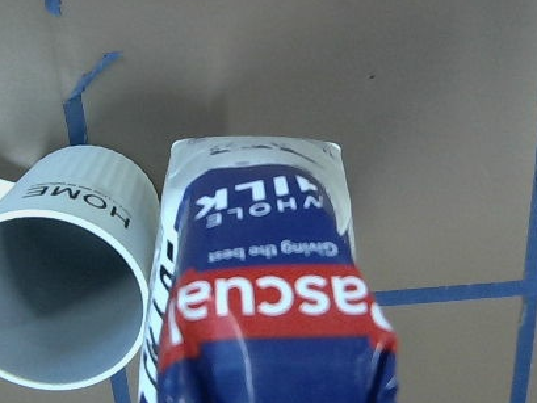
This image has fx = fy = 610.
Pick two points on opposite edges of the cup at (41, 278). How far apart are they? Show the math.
Physical span ~ 9.2 cm
Edge pixels: (17, 181), (69, 389)
Span in the image = sqrt((69 - 17)**2 + (389 - 181)**2) = 214 px
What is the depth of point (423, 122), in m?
0.315
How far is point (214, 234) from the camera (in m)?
0.167
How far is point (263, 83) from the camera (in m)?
0.308
